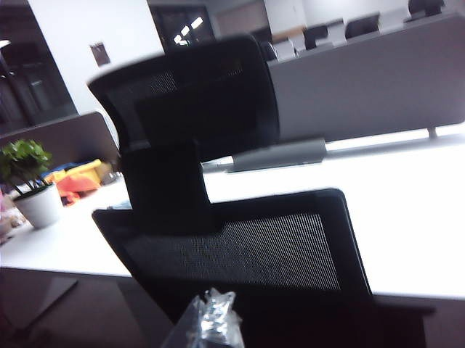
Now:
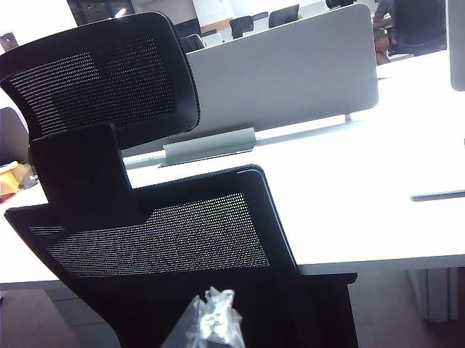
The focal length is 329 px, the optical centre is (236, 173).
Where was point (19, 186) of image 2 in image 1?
[101, 183]
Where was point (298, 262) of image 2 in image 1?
[373, 291]
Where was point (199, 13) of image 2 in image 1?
[271, 20]
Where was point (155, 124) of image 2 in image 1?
[234, 140]
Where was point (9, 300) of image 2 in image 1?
[83, 284]
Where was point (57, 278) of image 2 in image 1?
[130, 273]
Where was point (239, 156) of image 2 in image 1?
[307, 167]
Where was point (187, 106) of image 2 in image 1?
[268, 125]
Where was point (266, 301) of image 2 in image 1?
[332, 326]
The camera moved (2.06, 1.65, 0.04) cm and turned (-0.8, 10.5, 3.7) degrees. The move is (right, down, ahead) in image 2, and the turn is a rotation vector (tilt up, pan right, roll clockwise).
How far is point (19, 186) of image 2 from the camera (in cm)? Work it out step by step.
In image 1: (101, 183)
Lens distortion: small
Corrected for the turn = (101, 183) rotated by (0.8, -10.5, -3.7) degrees = (25, 191)
Parallax in x = 25 - 19 = 6 px, too small to triangulate
Depth ~ 145.6 cm
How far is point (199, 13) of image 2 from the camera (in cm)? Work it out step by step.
In image 1: (271, 20)
Lens distortion: small
Corrected for the turn = (271, 20) rotated by (0.8, -10.5, -3.7) degrees = (200, 14)
Parallax in x = 200 - 199 = 1 px, too small to triangulate
Depth ~ 692.4 cm
